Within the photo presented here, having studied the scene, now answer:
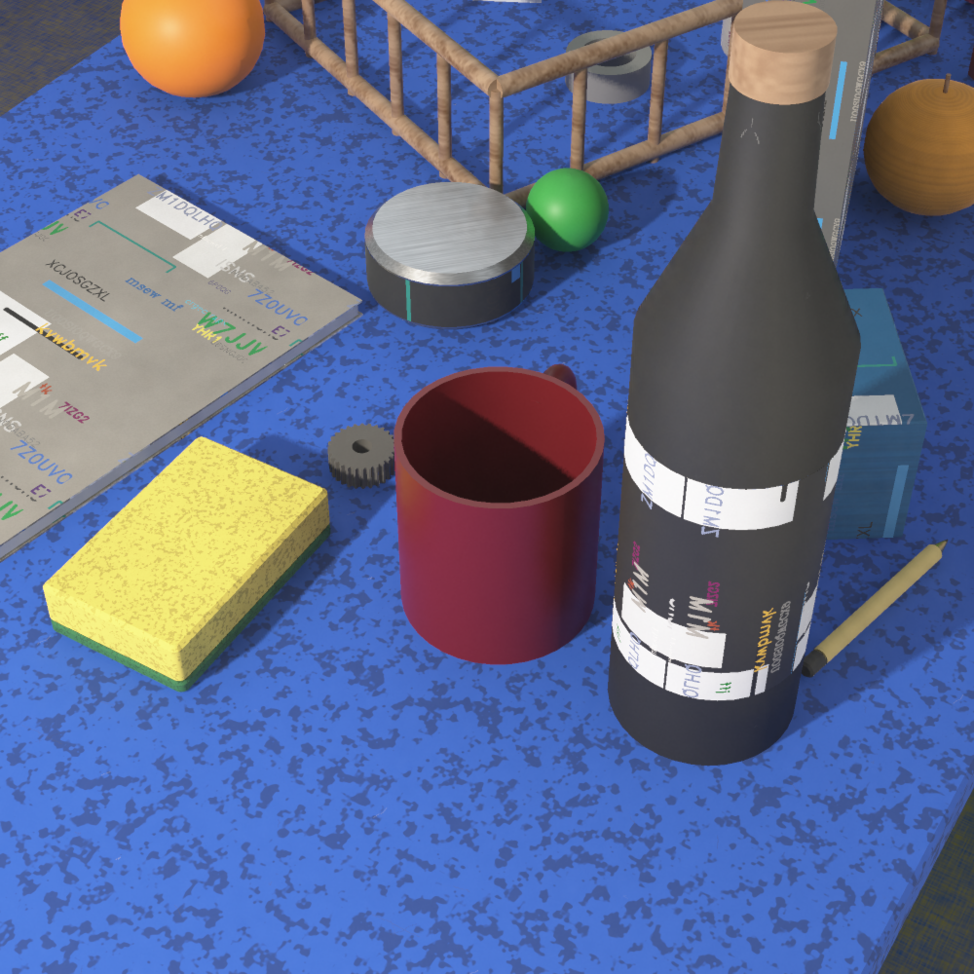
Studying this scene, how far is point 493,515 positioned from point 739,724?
0.405ft

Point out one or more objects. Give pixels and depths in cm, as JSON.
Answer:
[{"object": "mug", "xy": [499, 551], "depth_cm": 70.7}, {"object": "ball", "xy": [568, 209], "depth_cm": 92.5}]

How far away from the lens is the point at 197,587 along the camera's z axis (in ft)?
2.451

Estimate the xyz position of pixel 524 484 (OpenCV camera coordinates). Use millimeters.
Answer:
(16, -1, 790)

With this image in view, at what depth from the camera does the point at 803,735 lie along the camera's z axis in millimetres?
727

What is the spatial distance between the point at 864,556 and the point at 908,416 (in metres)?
0.071

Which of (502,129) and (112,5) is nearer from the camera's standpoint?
(502,129)

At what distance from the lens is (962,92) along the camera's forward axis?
945 millimetres

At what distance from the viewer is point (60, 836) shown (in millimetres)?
692

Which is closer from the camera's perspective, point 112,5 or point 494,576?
point 494,576

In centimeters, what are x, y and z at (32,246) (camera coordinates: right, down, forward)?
(-23.4, -12.3, 94.3)

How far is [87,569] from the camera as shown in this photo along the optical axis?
75.5 cm

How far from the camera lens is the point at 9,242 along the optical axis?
37.89 inches

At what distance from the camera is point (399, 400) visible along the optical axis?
2.860 ft

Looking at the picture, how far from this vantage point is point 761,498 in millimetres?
615

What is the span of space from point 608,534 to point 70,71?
0.486 metres

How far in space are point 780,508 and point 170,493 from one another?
28.7 centimetres

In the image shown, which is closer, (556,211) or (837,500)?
(837,500)
